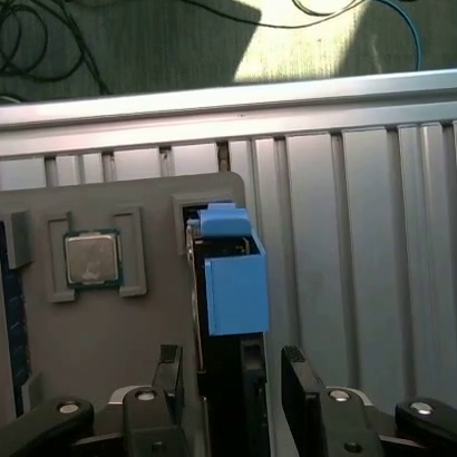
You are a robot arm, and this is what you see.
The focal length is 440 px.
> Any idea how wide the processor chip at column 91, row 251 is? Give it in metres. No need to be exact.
0.03 m
